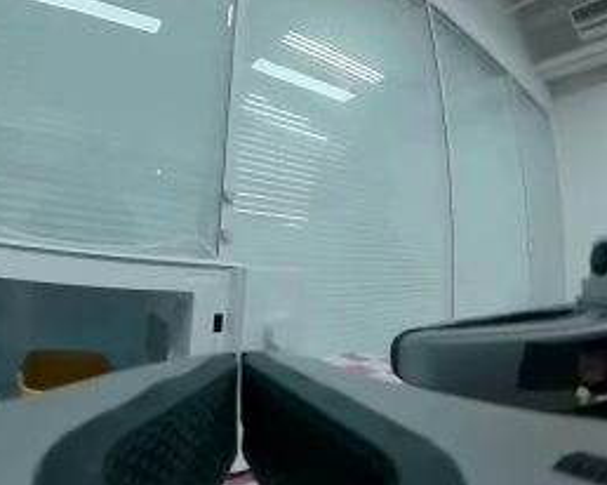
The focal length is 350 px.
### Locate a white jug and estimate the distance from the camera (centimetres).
not found

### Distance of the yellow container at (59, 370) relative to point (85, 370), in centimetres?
3.6

